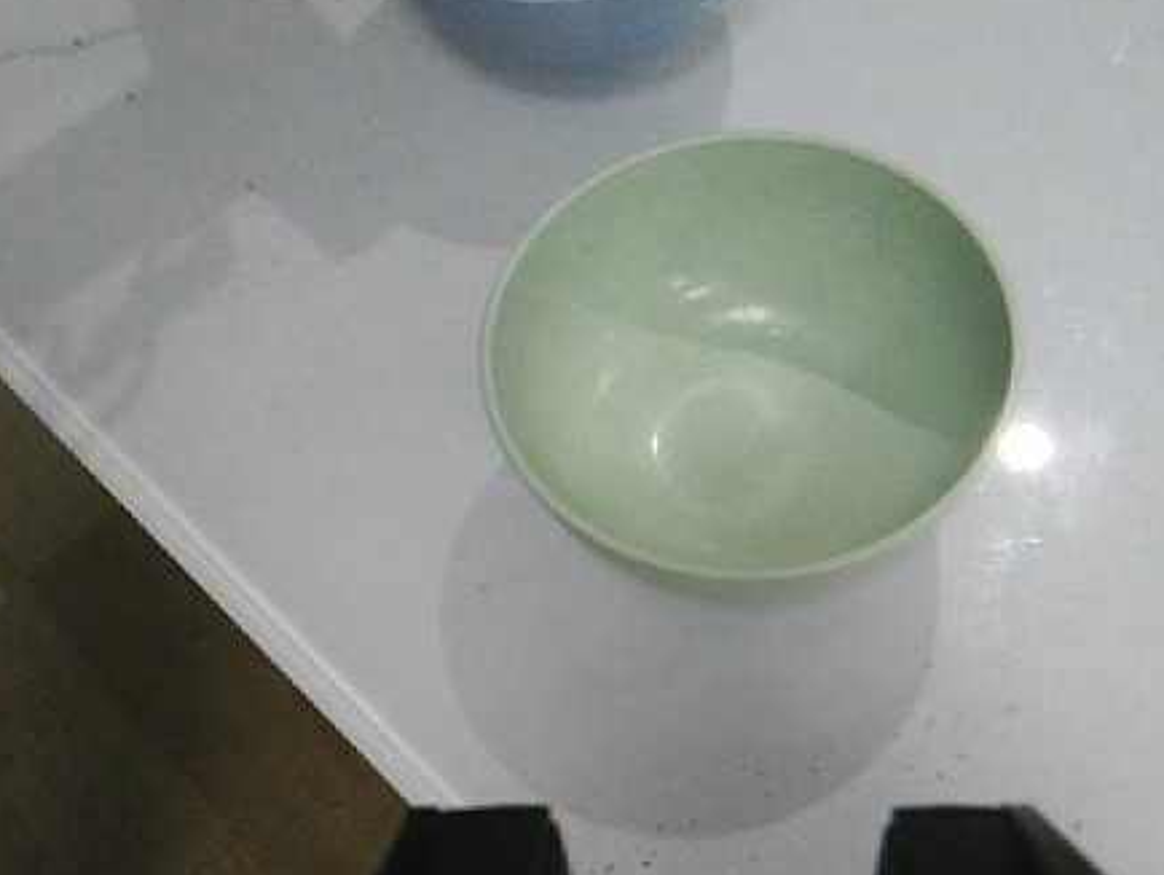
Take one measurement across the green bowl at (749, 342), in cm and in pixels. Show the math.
Physical size ≈ 13.1 cm
Opposite edges: (486, 356), (1012, 356)
Apparent size = 1012 − 486 = 526 px
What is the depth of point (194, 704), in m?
1.236
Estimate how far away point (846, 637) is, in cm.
36.7
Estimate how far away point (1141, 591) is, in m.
0.373
